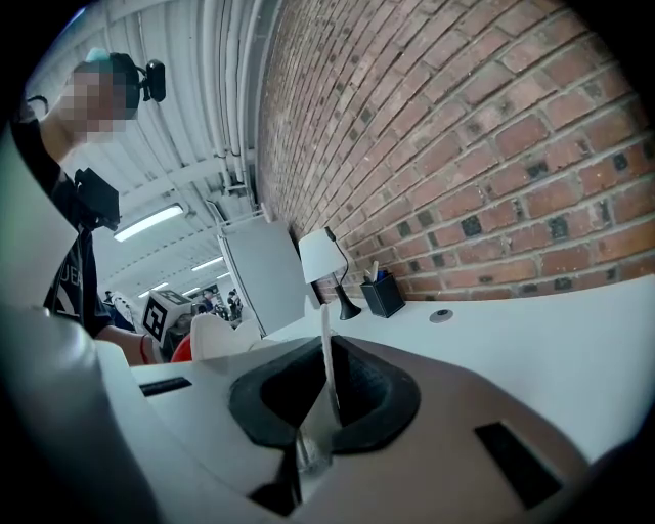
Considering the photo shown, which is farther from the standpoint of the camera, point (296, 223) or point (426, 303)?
point (296, 223)

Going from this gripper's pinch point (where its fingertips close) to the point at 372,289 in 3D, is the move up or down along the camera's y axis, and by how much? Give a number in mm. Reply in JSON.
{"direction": "down", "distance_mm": 29}

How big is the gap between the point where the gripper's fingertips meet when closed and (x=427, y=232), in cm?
40.2

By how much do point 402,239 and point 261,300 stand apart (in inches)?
41.74

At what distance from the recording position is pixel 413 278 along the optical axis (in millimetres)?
464

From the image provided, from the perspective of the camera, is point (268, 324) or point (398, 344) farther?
point (268, 324)

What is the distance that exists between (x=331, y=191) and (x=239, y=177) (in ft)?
5.839

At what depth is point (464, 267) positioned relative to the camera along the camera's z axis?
311 mm

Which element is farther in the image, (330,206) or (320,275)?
(330,206)

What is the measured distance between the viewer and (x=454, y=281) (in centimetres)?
34.3

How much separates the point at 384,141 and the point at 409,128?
0.286ft

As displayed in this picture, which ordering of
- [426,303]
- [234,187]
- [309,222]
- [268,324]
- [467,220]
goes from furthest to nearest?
[234,187], [268,324], [309,222], [426,303], [467,220]

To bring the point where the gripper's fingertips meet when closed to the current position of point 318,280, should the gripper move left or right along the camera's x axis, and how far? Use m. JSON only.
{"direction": "left", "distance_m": 0.076}

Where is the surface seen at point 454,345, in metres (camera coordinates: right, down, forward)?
(0.232, 0.153, 0.217)

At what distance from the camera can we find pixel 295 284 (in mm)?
1243

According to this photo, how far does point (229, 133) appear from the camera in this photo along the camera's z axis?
1112 mm

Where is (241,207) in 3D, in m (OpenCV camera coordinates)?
(-1.604, -1.014, 2.518)

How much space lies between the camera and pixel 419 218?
0.376m

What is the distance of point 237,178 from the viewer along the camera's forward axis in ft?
5.712

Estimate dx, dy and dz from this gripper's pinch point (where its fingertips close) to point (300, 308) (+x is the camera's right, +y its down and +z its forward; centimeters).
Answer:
(-22.4, 32.3, 111.3)

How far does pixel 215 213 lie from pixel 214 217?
685 millimetres

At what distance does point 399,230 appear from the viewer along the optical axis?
0.447 meters

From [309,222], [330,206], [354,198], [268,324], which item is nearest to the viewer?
[354,198]

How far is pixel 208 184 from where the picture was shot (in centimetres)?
196.8

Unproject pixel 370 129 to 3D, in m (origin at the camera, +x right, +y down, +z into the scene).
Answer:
(0.126, -0.398, 0.368)

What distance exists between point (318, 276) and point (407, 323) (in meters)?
0.335

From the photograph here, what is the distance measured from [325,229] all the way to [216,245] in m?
4.283
